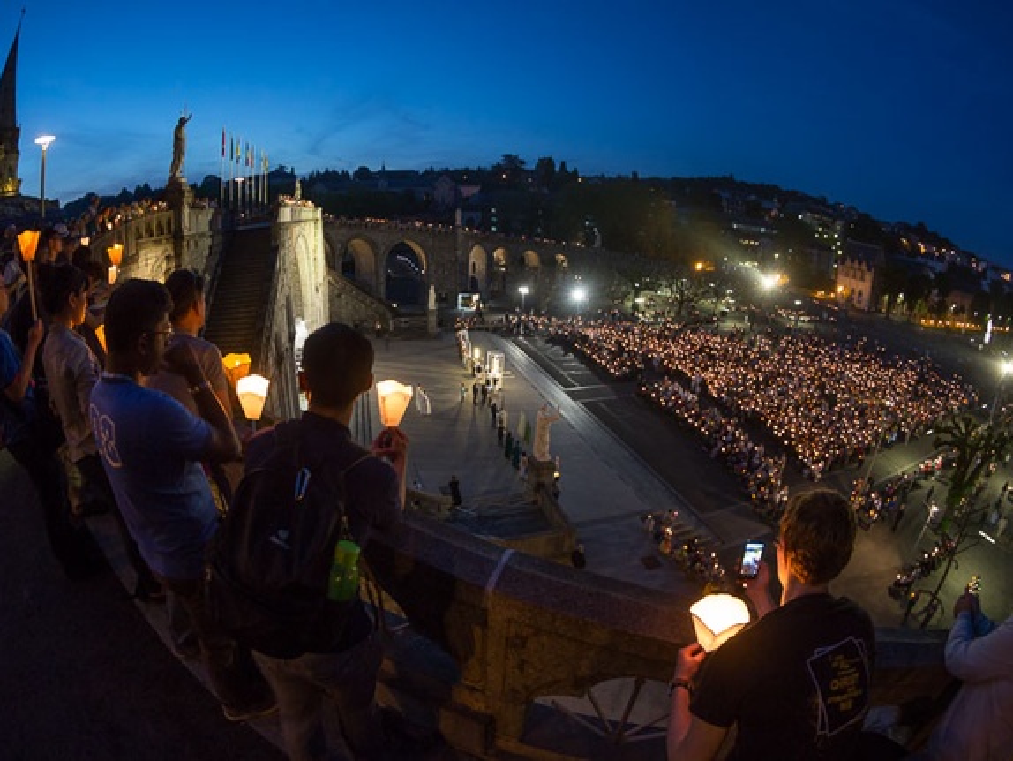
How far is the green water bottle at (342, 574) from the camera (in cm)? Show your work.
Endpoints: (347, 537), (342, 602)
Real size ≈ 19.9 cm
Size in the image = √((347 − 342)² + (602 − 537)²) = 65 px
Focal length ≈ 650 px
Depth = focal length × real size / size in the image = 650 × 19.9 / 65 = 199.0 cm
